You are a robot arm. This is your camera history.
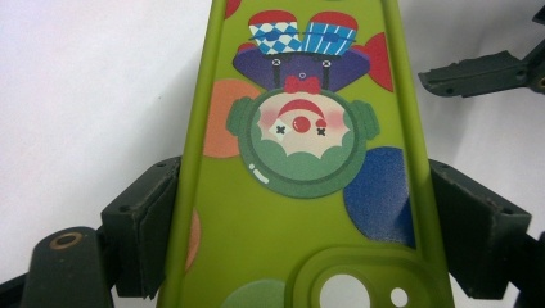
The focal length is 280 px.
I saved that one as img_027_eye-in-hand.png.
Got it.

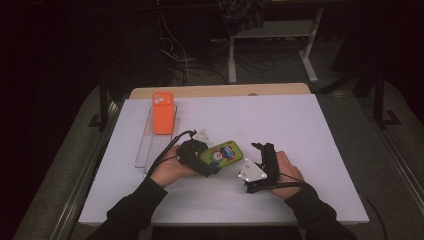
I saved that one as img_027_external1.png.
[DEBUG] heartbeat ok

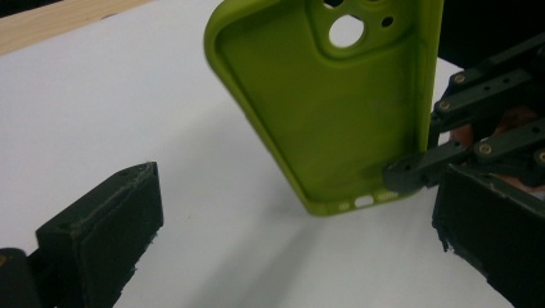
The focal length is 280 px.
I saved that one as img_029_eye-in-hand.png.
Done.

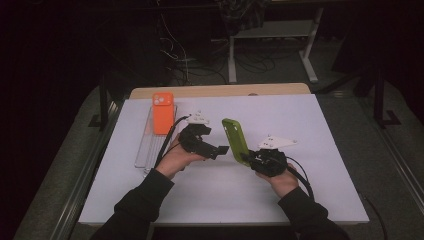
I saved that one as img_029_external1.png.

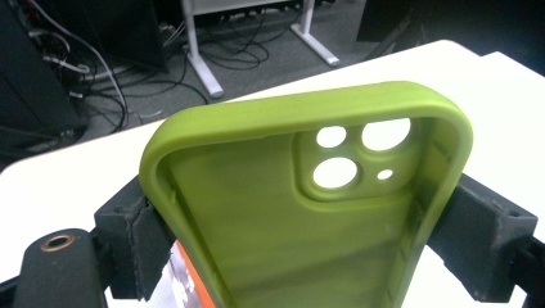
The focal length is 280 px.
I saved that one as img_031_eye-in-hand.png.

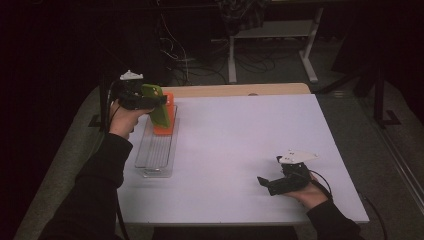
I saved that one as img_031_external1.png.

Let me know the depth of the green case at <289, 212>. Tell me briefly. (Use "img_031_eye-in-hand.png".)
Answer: 83 millimetres, roughly.
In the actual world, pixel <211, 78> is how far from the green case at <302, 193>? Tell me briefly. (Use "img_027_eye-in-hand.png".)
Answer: Estimated: 47 millimetres.
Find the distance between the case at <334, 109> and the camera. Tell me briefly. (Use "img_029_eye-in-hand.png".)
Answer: The camera is 128 millimetres from the case at <334, 109>.
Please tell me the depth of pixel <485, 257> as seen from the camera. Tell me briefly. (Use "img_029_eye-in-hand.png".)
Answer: About 71 millimetres from the camera.
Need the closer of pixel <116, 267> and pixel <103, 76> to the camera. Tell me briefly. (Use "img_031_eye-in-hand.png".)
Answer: Pixel <116, 267> is the nearer one.
